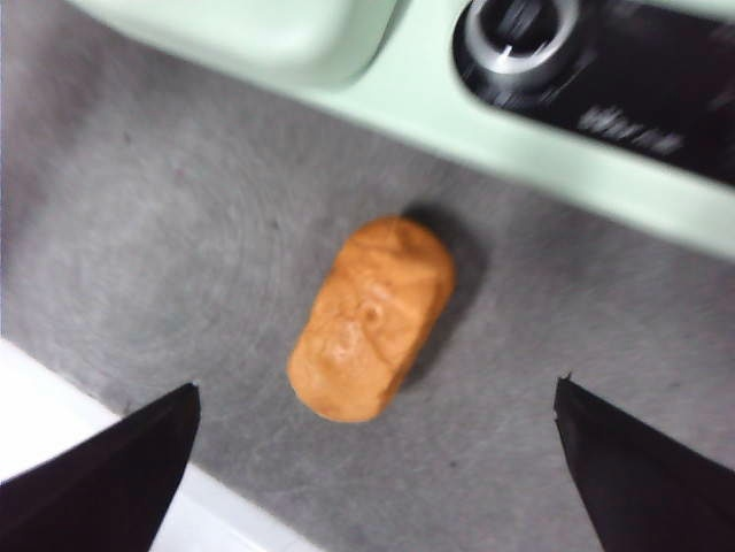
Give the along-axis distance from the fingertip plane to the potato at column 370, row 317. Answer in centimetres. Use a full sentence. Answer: Along where the gripper points, the separation between its tips and the potato at column 370, row 317 is 8.2 cm.
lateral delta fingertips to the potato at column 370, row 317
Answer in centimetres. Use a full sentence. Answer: For the fingers to line up with the potato at column 370, row 317, the hand should shift 0.3 cm left.
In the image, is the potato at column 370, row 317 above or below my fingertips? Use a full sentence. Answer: The potato at column 370, row 317 appears above the fingertips in the image.
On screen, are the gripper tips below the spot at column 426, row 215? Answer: Yes.
